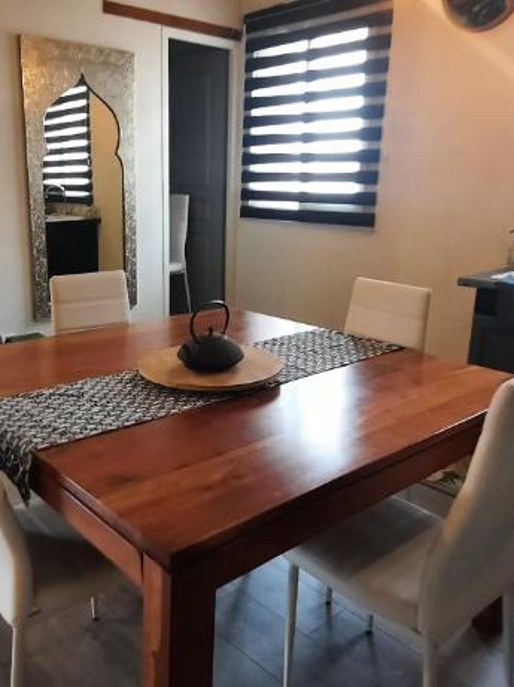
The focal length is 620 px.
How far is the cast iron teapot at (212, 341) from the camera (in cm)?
169.6
